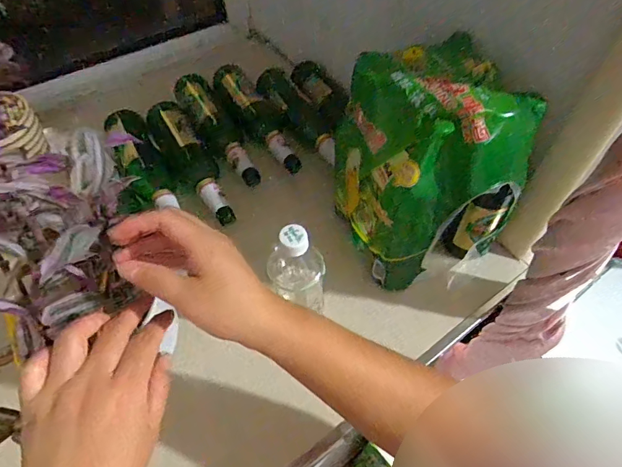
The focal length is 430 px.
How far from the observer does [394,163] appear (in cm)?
49.6

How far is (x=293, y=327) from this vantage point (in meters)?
0.339

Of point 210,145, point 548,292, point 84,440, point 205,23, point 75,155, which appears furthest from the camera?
point 205,23

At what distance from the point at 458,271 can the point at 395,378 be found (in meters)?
0.351

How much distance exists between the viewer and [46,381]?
29.6 centimetres

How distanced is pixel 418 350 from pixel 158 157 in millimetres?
521

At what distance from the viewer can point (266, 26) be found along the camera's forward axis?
0.936 metres

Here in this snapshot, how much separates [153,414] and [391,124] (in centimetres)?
37.1

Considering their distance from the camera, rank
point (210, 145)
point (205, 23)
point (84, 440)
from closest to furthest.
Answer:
1. point (84, 440)
2. point (210, 145)
3. point (205, 23)

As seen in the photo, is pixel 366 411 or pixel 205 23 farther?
pixel 205 23

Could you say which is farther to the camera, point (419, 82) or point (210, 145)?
point (210, 145)

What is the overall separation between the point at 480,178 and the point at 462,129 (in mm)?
61

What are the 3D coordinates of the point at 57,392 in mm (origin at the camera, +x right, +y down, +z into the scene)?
(-163, 103, 292)

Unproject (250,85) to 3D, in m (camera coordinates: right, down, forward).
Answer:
(-0.116, -0.287, 0.842)

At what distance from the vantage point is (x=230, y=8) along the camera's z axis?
0.947 meters

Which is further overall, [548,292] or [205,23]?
[205,23]

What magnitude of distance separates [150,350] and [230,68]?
695 mm

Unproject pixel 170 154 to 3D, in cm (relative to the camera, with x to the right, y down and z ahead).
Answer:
(-23.4, -13.2, 74.1)

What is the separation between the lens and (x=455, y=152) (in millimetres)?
463

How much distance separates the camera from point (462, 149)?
45.8cm

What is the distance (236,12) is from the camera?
948 mm

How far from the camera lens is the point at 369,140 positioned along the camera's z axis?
51.8cm

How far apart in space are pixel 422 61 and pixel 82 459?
1.634ft
